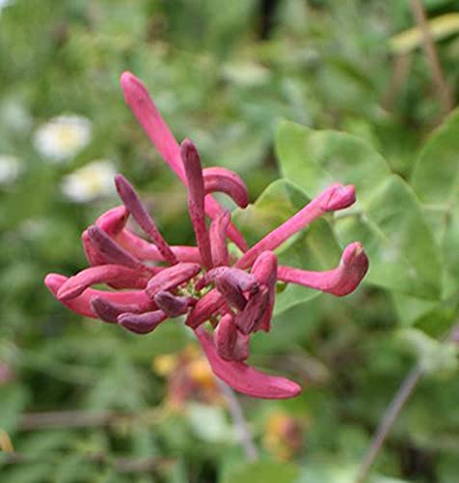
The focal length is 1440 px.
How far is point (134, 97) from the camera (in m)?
0.275
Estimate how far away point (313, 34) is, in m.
0.458
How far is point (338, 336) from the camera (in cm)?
45.0
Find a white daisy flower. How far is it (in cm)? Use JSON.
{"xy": [63, 137], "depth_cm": 53.6}
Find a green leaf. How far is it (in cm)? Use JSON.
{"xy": [372, 207], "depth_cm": 29.8}
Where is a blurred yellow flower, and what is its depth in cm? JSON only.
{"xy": [187, 378], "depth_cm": 43.6}
